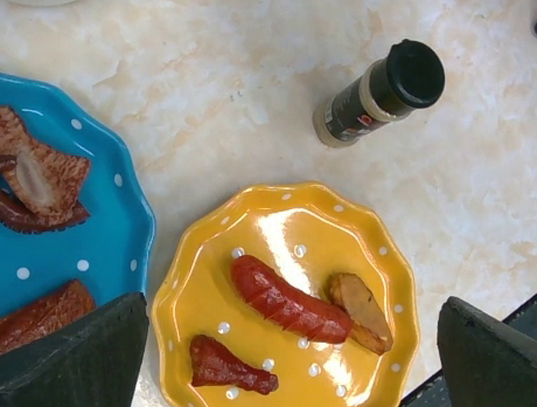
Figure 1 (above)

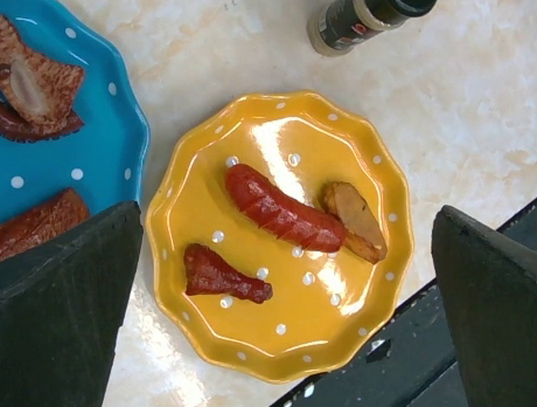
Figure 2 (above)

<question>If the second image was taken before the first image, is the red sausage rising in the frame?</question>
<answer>no</answer>
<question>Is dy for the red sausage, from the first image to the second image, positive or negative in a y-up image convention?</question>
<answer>positive</answer>
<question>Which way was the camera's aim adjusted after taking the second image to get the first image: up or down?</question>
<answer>up</answer>
